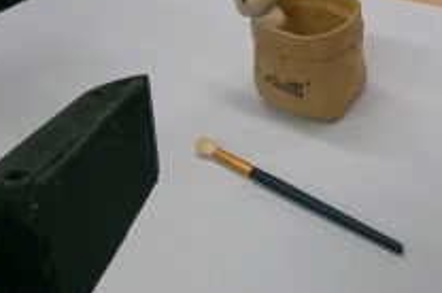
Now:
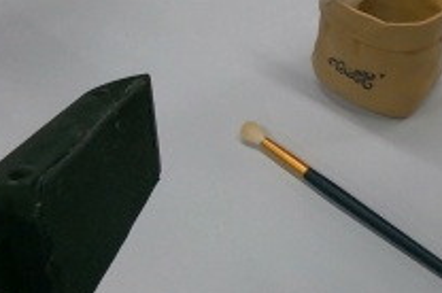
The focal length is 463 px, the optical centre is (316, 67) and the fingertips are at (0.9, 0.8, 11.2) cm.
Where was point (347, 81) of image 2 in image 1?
[282, 94]
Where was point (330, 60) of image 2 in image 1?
[266, 78]
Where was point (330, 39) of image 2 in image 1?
[263, 59]
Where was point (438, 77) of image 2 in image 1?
[363, 84]
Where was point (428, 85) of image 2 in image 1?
[351, 90]
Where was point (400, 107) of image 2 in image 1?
[329, 110]
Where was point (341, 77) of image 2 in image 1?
[277, 91]
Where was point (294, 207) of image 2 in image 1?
[243, 200]
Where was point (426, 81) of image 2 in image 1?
[347, 86]
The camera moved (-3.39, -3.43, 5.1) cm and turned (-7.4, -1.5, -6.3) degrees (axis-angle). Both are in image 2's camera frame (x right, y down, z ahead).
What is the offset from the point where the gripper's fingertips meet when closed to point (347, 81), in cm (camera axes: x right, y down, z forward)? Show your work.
In image 1: (282, 94)
Lens distortion: small
With the camera's turn undone = (282, 94) rotated by (7.4, 1.5, 6.3) degrees = (295, 31)
Disparity in x = 295 - 347 = -52 px
Pixels from centre = 295 - 316 = -21 px
Depth = (focal length × move right - pixels from centre × move ahead) / disparity = (463 × (-3.39) - (-21) × 5.1) / (-52) = (-1569.57 - (-107.1)) / (-52) = -1462.47 / (-52) = 28.1 cm
Right of the camera = (x - centre x) × depth / focal length = (347 - 316) × 28.1 / 463 = 1.9 cm
Down from the camera = (y - centre y) × depth / focal length = (81 - 67) × 28.1 / 463 = 0.8 cm
Offset = (right, down, depth) - fingertips = (1.9, 0.8, 28.1) - (0.9, 0.8, 11.2) = (1.0, 0.0, 16.9) cm
Is that point where the fingertips would close? no
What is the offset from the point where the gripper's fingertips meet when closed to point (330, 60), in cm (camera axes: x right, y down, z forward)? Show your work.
In image 1: (266, 78)
Lens distortion: small
With the camera's turn undone = (266, 78) rotated by (7.4, 1.5, 6.3) degrees = (280, 13)
Disparity in x = 280 - 330 = -50 px
Pixels from centre = 280 - 316 = -36 px
Depth = (focal length × move right - pixels from centre × move ahead) / disparity = (463 × (-3.39) - (-36) × 5.1) / (-50) = (-1569.57 - (-183.6)) / (-50) = -1385.97 / (-50) = 27.7 cm
Right of the camera = (x - centre x) × depth / focal length = (330 - 316) × 27.7 / 463 = 0.8 cm
Down from the camera = (y - centre y) × depth / focal length = (60 - 67) × 27.7 / 463 = -0.4 cm
Offset = (right, down, depth) - fingertips = (0.8, -0.4, 27.7) - (0.9, 0.8, 11.2) = (-0.1, -1.2, 16.5) cm
Is that point where the fingertips would close? no
